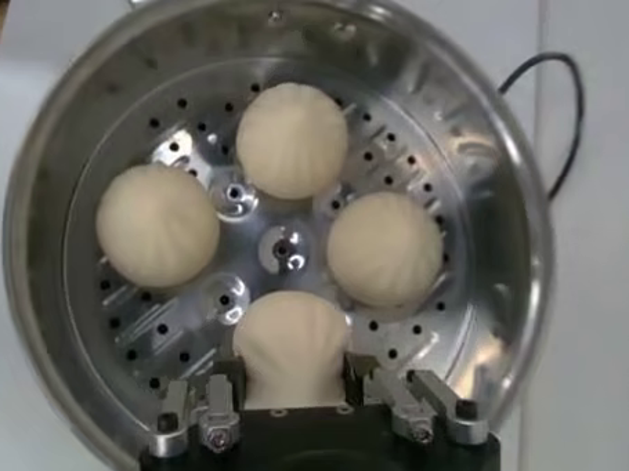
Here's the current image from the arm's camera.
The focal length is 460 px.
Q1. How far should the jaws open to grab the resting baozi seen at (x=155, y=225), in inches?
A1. Approx. 2.9 in

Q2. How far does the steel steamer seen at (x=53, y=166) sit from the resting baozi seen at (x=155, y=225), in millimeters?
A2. Approx. 65 mm

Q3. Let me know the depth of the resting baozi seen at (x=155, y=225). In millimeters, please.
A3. Approx. 262 mm

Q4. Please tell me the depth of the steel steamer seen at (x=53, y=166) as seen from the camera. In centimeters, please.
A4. Approx. 25.4 cm

